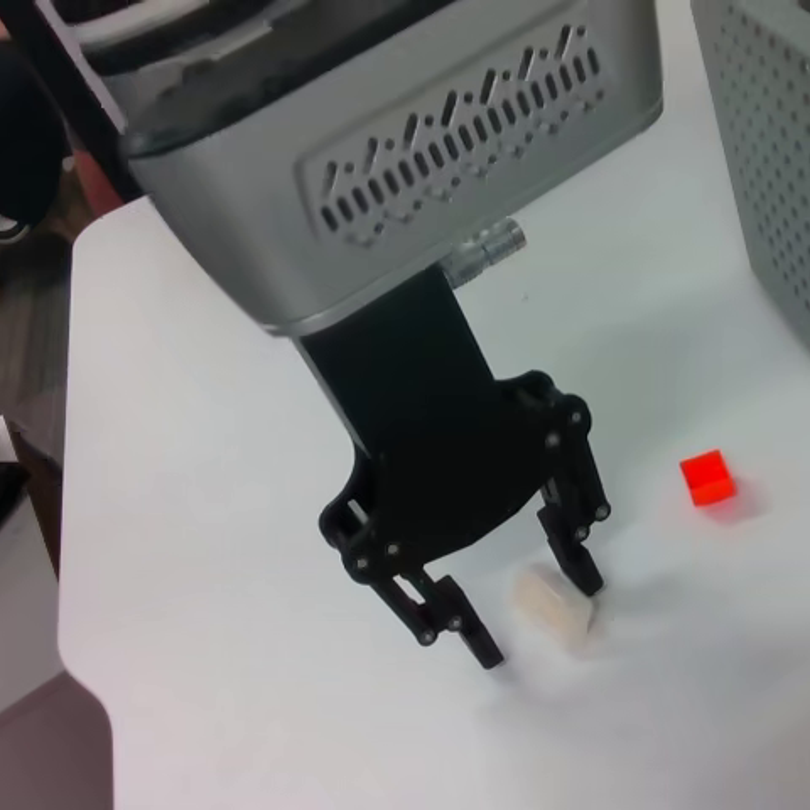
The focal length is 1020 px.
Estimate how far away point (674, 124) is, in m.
0.569
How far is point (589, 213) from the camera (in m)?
0.535
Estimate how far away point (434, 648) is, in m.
0.373
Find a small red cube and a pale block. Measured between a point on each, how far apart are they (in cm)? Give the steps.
Small red cube: pixel (707, 478), depth ≈ 37.1 cm
Pale block: pixel (554, 604), depth ≈ 36.6 cm
Difference across the image ≈ 7.2 cm
Depth difference = 37.1 − 36.6 = 0.5 cm
Distance = √(difference across the image² + depth difference²) = √(7.2² + 0.5²) = 7.2 cm
